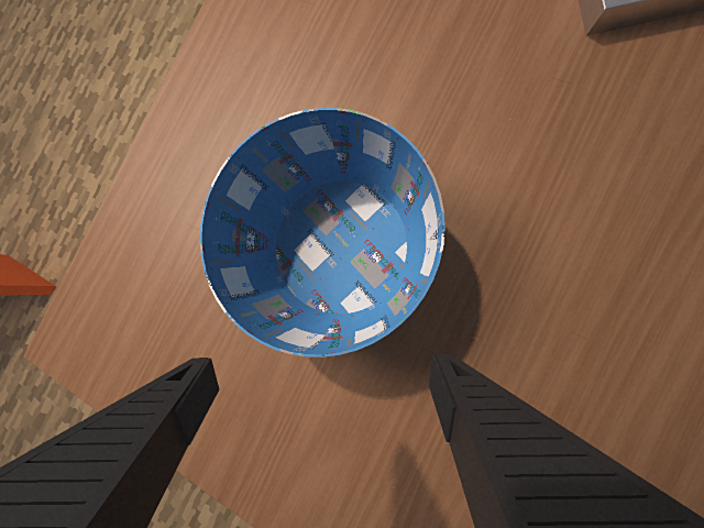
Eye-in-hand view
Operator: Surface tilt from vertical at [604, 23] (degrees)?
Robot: 0
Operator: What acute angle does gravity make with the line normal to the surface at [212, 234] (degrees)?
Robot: 86
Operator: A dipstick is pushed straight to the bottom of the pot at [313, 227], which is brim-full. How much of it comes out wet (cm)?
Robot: 6.1
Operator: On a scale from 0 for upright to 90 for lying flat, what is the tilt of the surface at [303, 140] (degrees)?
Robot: 10
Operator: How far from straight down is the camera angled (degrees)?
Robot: 11
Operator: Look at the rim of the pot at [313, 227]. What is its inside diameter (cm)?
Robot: 12.8
